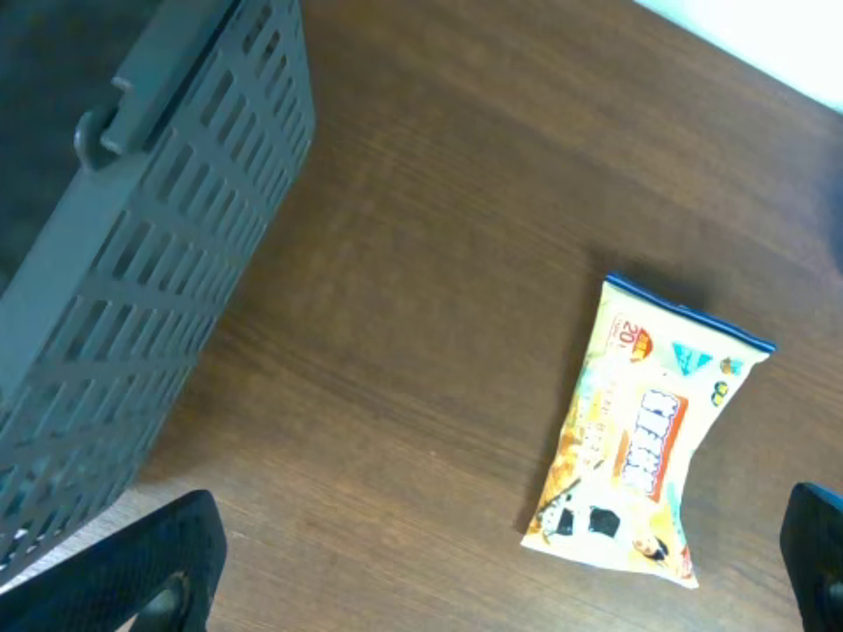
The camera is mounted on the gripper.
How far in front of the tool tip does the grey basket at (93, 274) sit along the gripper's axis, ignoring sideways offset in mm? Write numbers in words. One hundred thirty millimetres.
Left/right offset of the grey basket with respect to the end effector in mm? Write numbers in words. Left one hundred fifty-eight millimetres.
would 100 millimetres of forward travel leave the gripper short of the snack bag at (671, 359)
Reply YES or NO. YES.
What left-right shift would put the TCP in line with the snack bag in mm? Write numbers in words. Right one hundred twenty-four millimetres.
